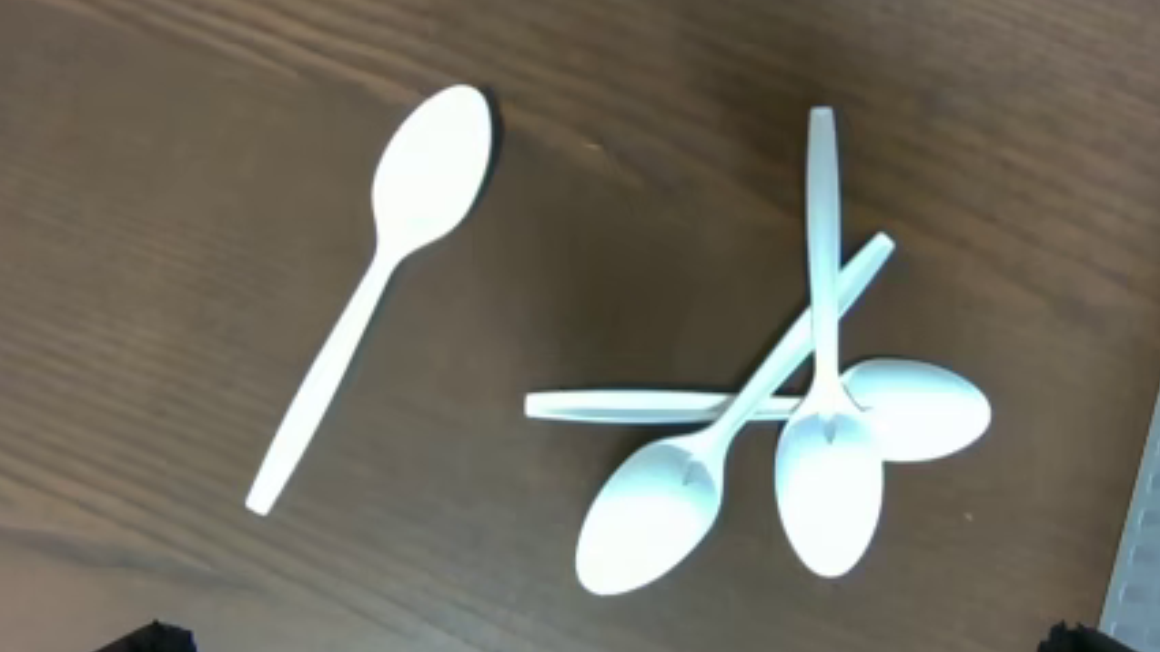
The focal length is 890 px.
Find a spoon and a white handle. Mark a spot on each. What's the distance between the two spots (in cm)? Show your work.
Spoon: at (429, 173), depth ≈ 32.3 cm
White handle: at (326, 372), depth ≈ 31.8 cm
Gap in the image plane ≈ 8.1 cm
Depth gap = 32.3 - 31.8 = 0.5 cm
Straight-line distance = sqrt(gap in the image plane^2 + depth gap^2) = sqrt(8.1^2 + 0.5^2) = 8.1 cm
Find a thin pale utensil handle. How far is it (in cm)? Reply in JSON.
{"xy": [866, 263], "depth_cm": 33.0}
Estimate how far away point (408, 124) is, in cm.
32.5
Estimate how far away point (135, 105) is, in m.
0.34
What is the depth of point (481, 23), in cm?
34.7
